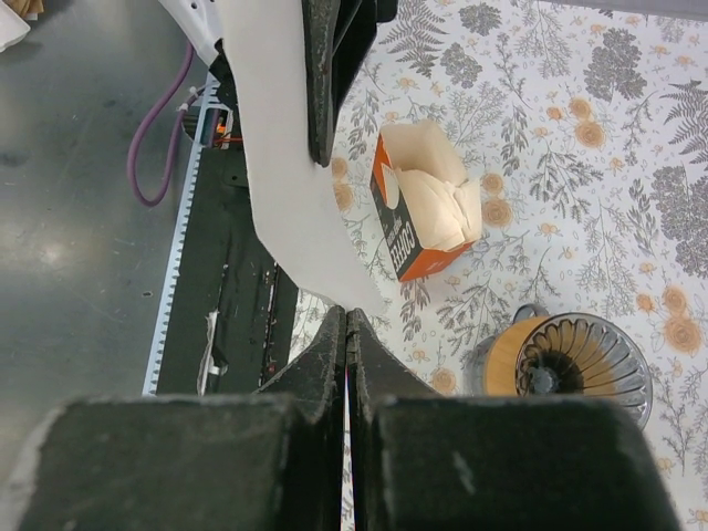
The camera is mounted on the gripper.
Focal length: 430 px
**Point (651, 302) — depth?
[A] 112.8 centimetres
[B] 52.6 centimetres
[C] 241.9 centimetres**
B

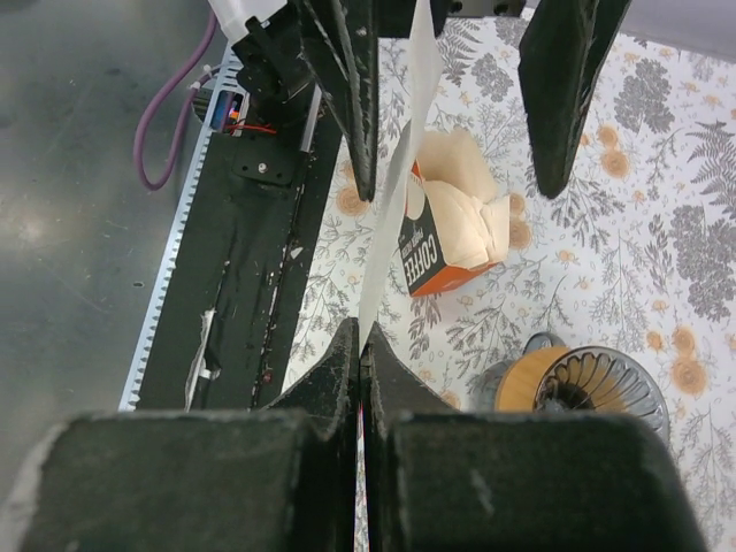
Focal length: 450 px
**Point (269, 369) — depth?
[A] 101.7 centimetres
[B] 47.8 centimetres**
B

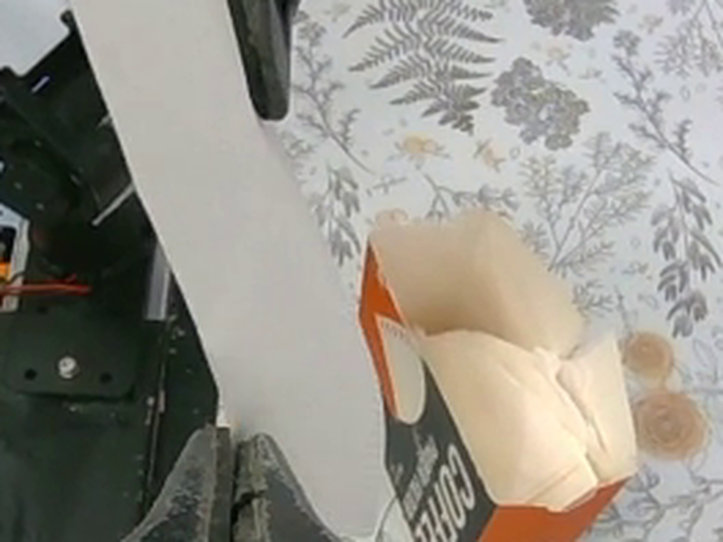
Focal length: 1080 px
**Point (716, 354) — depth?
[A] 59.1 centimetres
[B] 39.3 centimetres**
A

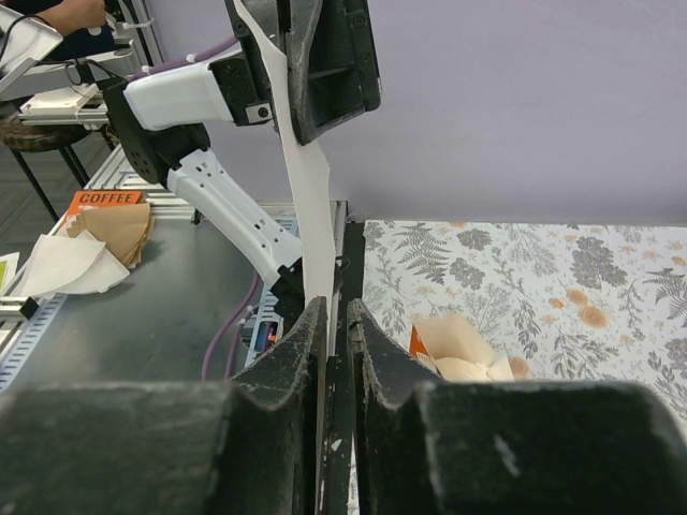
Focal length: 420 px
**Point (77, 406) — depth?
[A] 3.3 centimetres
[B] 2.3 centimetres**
A

